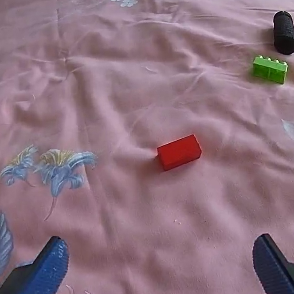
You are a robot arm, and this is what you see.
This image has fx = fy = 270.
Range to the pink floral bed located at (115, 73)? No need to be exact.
Estimated at 380 mm.

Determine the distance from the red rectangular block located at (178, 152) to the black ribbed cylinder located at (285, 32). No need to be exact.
About 236 mm, straight-line.

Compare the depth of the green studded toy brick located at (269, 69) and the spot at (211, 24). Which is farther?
The spot at (211, 24), by depth.

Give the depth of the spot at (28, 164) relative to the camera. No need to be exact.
Close to 312 mm.

